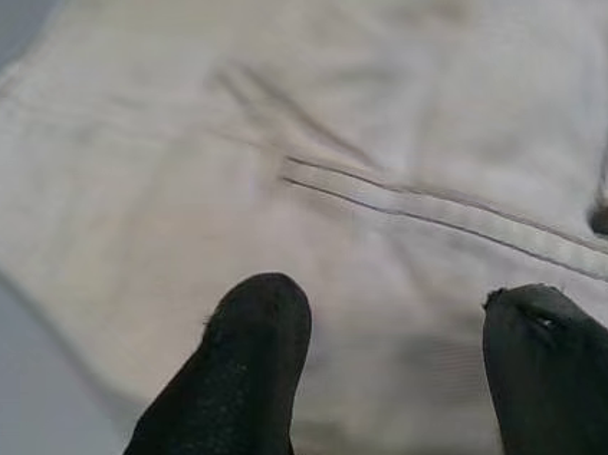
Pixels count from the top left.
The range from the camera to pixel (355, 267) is 13.6 cm.
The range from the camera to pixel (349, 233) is 14.3 cm.
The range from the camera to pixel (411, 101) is 15.3 cm.
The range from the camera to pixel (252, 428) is 6.4 cm.
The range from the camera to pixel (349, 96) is 17.1 cm.
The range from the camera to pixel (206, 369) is 7.1 cm.
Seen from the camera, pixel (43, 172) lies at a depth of 28.4 cm.
